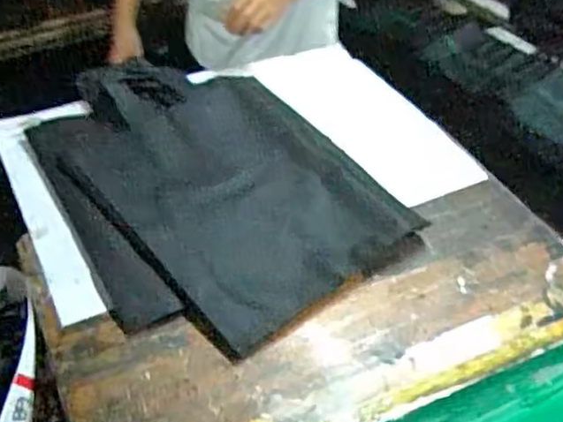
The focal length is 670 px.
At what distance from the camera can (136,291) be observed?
35.57 inches

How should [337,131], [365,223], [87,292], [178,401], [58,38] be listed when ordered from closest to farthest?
[178,401] → [87,292] → [365,223] → [337,131] → [58,38]

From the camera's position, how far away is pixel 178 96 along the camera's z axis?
1160 millimetres

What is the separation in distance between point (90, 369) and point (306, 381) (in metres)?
0.266

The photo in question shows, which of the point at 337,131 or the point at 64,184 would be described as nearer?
the point at 64,184

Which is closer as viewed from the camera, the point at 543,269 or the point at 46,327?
the point at 46,327

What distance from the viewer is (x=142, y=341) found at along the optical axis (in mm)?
855

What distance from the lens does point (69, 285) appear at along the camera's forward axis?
36.29 inches

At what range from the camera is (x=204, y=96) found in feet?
3.787

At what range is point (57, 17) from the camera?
1.731 meters

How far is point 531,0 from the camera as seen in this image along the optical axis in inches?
75.66

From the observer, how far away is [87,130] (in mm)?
1128

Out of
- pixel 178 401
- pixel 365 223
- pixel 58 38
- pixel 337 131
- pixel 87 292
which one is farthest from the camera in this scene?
pixel 58 38

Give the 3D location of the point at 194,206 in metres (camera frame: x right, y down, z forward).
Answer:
(-0.130, -0.007, 1.013)

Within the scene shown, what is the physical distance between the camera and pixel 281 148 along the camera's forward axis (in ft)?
3.588

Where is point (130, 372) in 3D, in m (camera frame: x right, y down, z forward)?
(-0.184, 0.197, 0.819)

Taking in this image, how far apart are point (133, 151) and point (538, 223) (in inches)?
26.20

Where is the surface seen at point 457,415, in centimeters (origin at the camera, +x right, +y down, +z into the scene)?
(20.4, 23.7, 76.3)

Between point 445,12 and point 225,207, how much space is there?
145.1 cm

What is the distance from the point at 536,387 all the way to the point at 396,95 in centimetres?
79.0

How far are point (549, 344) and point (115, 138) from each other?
73.1 centimetres

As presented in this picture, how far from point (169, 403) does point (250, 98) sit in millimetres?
557

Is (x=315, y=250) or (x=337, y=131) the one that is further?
(x=337, y=131)
